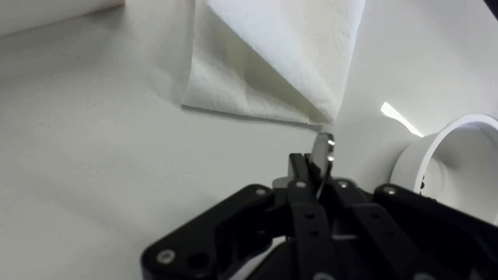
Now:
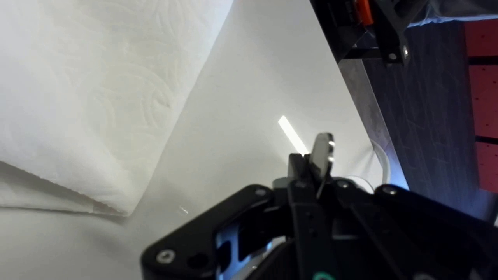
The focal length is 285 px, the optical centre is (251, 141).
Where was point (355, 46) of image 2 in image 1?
out of view
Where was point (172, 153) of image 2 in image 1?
[349, 80]
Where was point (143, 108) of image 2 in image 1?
[333, 39]
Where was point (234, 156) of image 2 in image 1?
[395, 80]
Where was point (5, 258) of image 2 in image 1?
[267, 155]
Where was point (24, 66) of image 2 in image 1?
[274, 15]
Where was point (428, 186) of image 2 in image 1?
out of view
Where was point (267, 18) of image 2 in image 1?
out of view
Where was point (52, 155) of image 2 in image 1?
[297, 69]
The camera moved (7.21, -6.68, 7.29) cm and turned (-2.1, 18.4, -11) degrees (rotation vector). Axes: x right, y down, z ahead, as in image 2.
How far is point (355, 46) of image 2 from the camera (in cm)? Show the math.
Same point in image 1: out of view, so can't triangulate
Depth: about 40.4 cm
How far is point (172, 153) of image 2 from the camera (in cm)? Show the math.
Same point in image 1: (349, 80)
Lens distortion: small
Corrected for the turn = (349, 80) rotated by (2.1, -18.4, 11) degrees = (265, 83)
Shift in x = 265 - 172 = 93 px
Pixels from centre = 265 - 251 = 14 px
Depth = (focal length * move right - pixels from centre * move ahead) / shift = (285 * 7.21 - 14 * 7.29) / 93 = (2054.85 - 102.06) / 93 = 1952.79 / 93 = 21.0 cm
